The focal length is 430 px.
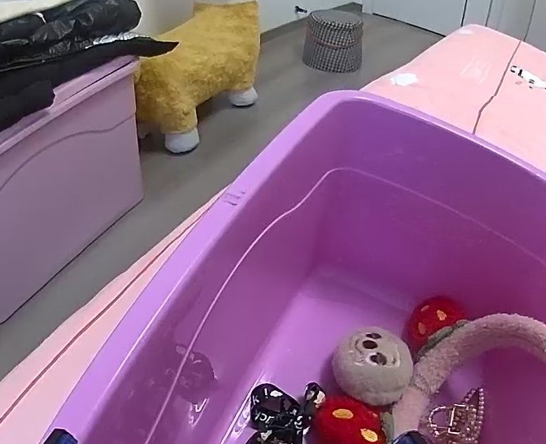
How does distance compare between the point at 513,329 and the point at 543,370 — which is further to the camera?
the point at 513,329

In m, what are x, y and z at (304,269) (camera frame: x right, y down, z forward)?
(0.028, 0.042, 0.388)

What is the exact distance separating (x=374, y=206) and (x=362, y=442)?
19.4 cm

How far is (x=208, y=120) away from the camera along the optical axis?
156.5 cm

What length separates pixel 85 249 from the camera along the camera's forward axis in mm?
1083

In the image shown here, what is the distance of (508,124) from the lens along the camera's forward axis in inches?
28.15

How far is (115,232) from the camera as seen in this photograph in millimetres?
1142

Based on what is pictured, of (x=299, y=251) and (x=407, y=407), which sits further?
(x=299, y=251)

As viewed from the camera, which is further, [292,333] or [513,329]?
[292,333]

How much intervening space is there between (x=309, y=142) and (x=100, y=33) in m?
0.86

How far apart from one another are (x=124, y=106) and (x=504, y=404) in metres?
0.99

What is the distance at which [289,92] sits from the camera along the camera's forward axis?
5.772ft

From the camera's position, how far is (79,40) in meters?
0.87

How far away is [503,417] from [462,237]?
153 millimetres

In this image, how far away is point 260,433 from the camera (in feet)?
0.93

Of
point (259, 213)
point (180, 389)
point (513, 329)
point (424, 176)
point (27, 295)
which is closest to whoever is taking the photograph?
point (180, 389)

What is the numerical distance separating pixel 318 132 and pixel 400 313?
206mm

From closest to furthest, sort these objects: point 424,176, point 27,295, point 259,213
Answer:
1. point 259,213
2. point 424,176
3. point 27,295

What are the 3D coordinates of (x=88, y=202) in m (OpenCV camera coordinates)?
(-0.463, -0.064, 1.023)

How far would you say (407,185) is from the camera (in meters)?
0.34

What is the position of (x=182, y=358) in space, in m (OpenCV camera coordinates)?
(-0.044, 0.066, 0.199)

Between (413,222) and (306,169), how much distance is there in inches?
4.80

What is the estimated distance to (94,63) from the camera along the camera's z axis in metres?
0.87
